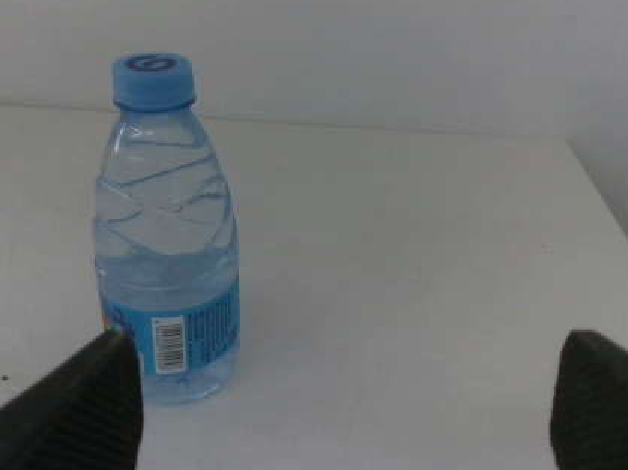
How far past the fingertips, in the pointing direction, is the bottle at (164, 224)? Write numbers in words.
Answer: Seventeen centimetres.
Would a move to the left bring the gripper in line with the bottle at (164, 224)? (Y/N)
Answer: Y.
